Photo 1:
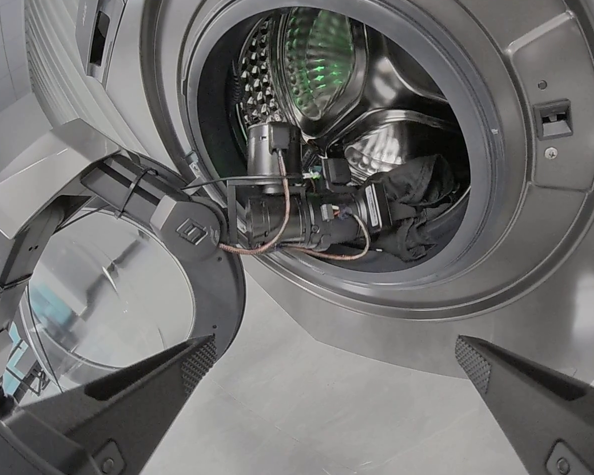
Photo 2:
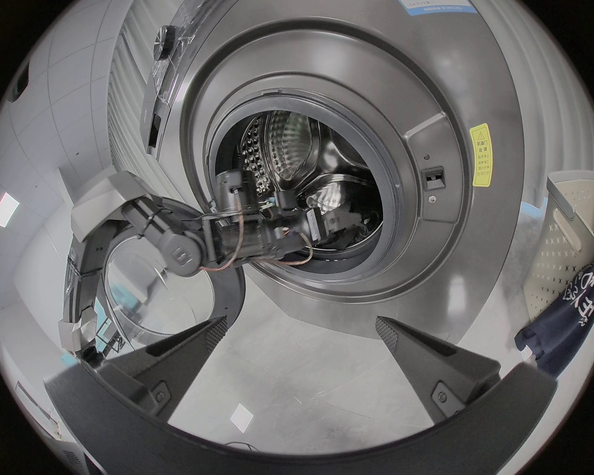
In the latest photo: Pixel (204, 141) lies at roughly 21.6 cm from the camera.
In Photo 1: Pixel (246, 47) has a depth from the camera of 24.7 cm.
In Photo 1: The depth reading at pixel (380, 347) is 46.1 cm.
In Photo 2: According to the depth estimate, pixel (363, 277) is 25.1 cm from the camera.
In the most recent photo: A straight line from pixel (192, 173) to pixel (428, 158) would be 38.0 cm long.
